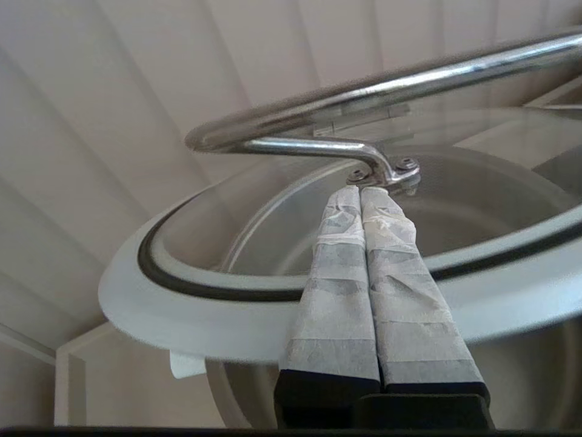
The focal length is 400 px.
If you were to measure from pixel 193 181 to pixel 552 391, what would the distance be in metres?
0.39

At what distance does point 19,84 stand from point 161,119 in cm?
10.5

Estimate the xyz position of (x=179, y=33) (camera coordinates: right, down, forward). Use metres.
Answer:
(-0.091, -0.152, 0.334)

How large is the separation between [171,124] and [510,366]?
1.233 feet

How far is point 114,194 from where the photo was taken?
0.41 meters

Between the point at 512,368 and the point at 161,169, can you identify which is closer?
the point at 512,368

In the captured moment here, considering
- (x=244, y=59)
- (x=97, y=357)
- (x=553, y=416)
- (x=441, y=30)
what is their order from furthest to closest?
(x=97, y=357) → (x=441, y=30) → (x=244, y=59) → (x=553, y=416)

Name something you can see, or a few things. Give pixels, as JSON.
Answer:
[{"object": "lid", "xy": [496, 295]}]

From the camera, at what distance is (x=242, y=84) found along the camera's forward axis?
0.38 meters

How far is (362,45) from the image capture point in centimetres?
40.3

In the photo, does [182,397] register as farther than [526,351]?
Yes

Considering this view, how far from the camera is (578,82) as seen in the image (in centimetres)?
51.7

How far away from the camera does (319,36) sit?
1.249ft

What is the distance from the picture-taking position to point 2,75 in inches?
12.13

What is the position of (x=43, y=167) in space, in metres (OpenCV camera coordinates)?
(-0.216, -0.044, 0.363)

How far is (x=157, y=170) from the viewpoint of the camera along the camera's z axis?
409mm

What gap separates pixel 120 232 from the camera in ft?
1.44

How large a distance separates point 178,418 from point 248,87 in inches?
13.60
